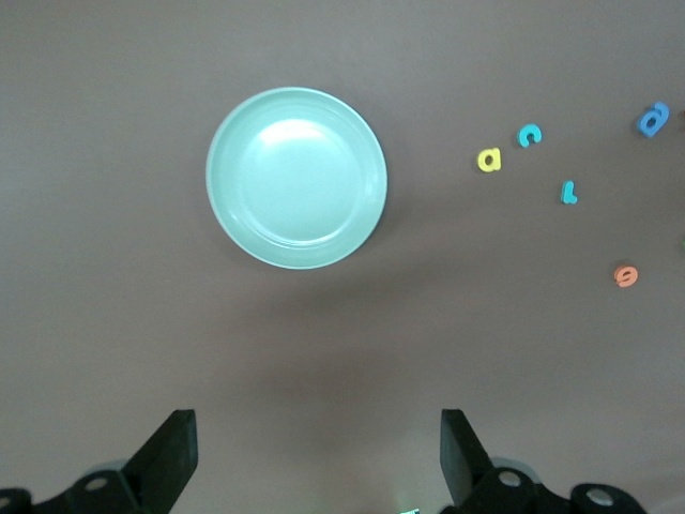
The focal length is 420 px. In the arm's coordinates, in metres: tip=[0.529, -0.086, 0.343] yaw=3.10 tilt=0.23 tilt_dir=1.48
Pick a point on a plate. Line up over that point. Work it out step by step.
Plate: at (298, 174)
Going straight down, the gripper lands at: (339, 223)
Offset right in the image ~ -0.046 m
Offset up in the image ~ 0.058 m
Image right, in the arm's axes = (cos(yaw), sin(yaw)) = (cos(3.10), sin(3.10)) = (-0.999, 0.042)
Image up, in the arm's axes = (-sin(yaw), cos(yaw)) = (-0.042, -0.999)
Move = offset right * image right + offset up * image up = -0.046 * (-0.999, 0.042) + 0.058 * (-0.042, -0.999) = (0.044, -0.060) m
New position = tip + move = (0.529, -0.086) + (0.044, -0.060) = (0.573, -0.146) m
Length of the move = sqrt(0.044**2 + (-0.060)**2) = 0.074 m
Lined up before the move (within 0.02 m)? 0.074 >= 0.02, so no
